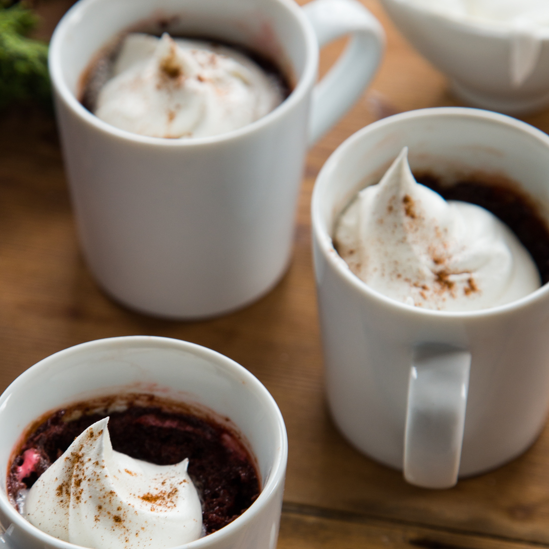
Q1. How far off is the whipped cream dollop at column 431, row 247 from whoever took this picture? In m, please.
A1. 0.478 m

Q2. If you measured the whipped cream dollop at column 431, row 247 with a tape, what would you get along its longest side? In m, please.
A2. 0.062 m

